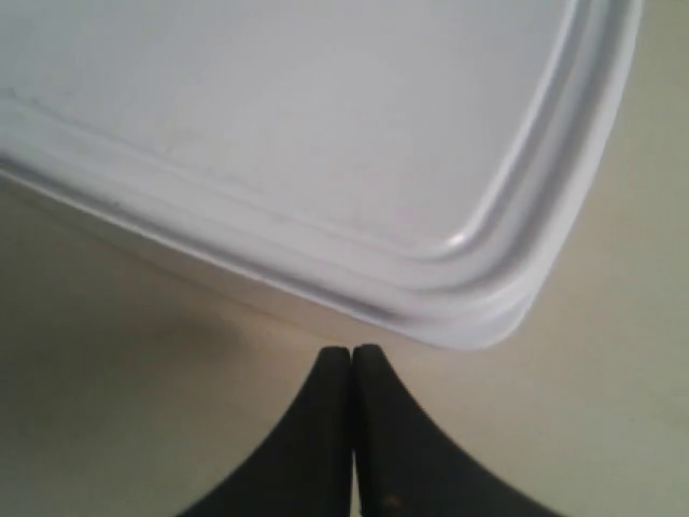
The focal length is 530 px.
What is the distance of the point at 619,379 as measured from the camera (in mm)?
150

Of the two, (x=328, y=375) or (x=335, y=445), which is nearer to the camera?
(x=335, y=445)

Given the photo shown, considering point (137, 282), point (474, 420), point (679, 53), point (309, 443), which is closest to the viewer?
point (309, 443)

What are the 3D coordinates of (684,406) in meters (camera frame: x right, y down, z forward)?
(0.093, 0.046, 0.146)

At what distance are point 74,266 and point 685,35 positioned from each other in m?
0.23

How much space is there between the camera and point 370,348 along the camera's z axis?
114 mm

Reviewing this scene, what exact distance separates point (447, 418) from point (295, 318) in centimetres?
5.3

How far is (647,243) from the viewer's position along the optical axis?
0.547ft

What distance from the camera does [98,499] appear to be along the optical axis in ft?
0.48

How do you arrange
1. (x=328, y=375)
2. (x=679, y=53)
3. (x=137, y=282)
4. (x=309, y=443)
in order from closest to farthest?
1. (x=309, y=443)
2. (x=328, y=375)
3. (x=137, y=282)
4. (x=679, y=53)

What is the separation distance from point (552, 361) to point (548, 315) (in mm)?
14

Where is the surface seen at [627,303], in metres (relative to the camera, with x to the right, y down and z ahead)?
(0.085, 0.019, 0.159)

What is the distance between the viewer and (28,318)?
0.17m

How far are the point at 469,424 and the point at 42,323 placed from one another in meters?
0.14

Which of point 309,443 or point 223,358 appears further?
point 223,358

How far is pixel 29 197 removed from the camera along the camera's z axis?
0.19m

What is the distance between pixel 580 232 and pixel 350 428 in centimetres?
10.8

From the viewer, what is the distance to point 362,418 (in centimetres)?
9.2

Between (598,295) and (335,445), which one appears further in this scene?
(598,295)

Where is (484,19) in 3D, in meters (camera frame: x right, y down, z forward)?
(0.052, -0.080, 0.197)

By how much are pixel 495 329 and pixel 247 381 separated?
0.242ft

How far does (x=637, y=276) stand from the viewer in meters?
0.16

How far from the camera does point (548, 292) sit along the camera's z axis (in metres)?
0.16
